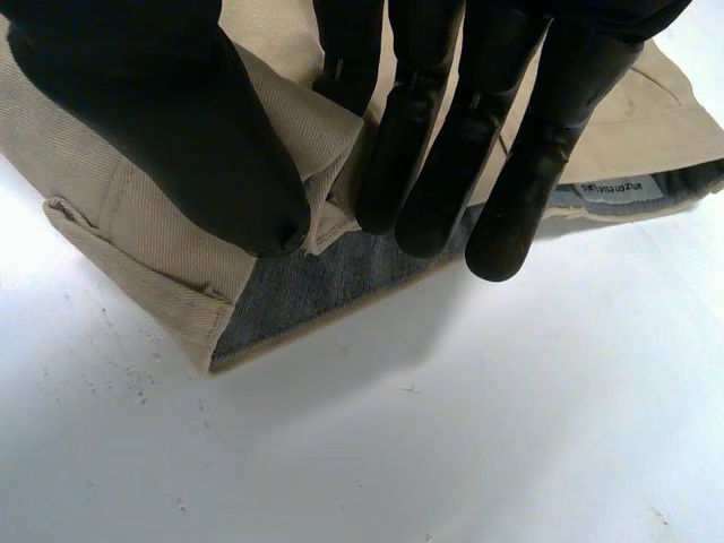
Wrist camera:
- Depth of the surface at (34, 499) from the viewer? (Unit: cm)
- ~10.7 cm.
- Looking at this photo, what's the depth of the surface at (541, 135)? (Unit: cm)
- ~11.4 cm.
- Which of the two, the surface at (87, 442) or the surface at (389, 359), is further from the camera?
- The surface at (389, 359).
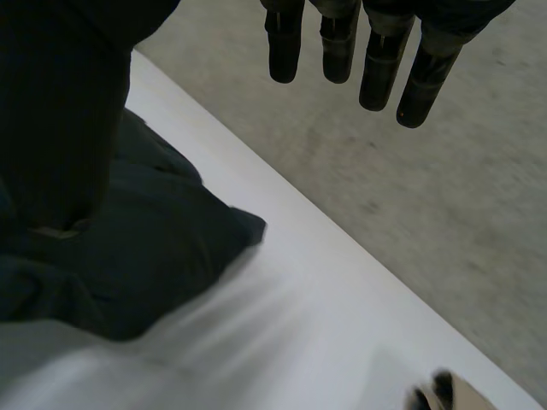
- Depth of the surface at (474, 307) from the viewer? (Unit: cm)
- ~58.9 cm.
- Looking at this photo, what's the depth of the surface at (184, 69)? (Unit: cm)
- ~85.5 cm.
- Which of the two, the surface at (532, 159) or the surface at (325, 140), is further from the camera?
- The surface at (325, 140).
